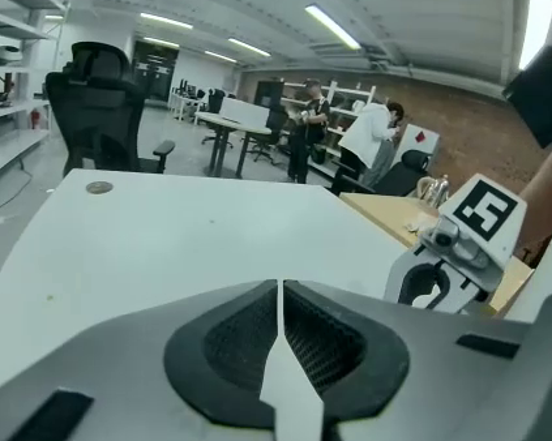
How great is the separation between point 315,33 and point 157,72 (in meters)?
4.622

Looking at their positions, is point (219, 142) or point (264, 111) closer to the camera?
point (264, 111)

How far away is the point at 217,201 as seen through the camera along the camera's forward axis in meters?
0.434

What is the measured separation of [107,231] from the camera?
0.253 metres

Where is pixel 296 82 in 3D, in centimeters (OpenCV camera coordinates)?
(58.7, -377.5, 460.0)

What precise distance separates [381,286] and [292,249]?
7.18 inches

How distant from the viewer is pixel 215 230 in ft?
1.155

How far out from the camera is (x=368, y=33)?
6.736ft

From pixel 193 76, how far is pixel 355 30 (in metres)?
4.584

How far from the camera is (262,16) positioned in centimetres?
256.4

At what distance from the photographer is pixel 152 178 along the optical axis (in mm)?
426

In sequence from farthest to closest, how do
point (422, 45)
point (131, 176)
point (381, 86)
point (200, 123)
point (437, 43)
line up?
point (200, 123), point (381, 86), point (422, 45), point (437, 43), point (131, 176)

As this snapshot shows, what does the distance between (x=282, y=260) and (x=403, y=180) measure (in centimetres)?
143.2

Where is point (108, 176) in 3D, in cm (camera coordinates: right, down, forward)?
(-38.3, -8.6, 36.5)

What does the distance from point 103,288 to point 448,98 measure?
4.294 m

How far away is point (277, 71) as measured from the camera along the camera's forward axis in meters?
4.816

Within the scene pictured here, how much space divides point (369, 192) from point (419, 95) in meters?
3.220

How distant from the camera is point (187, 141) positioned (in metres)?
3.430

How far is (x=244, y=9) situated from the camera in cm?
236.6

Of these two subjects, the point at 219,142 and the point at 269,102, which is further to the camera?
the point at 269,102

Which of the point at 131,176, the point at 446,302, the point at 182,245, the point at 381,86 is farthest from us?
the point at 381,86

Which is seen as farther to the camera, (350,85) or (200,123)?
(200,123)

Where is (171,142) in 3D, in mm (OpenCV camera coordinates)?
(-677, -482, 1113)
